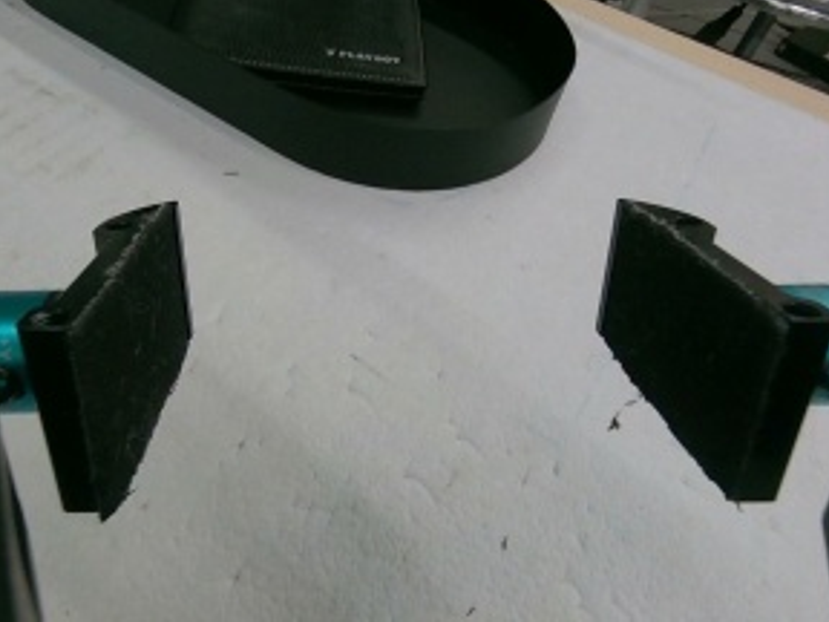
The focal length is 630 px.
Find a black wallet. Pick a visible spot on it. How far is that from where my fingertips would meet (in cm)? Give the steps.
Where the fingertips would meet: at (394, 312), depth: about 11.2 cm
Black wallet: at (309, 18), depth: about 28.3 cm
Forward = object depth - fingertip depth = 28.3 - 11.2 = 17.1 cm
Right of the fingertips: about -2.5 cm
Down from the fingertips: about -12.3 cm
Straight-line distance = sqrt(forward^2 + right^2 + down^2) = sqrt(17.1^2 + (-2.5)^2 + (-12.3)^2) = 21.2 cm
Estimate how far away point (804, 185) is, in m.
0.27
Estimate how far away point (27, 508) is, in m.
0.15
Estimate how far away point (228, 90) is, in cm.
24.0
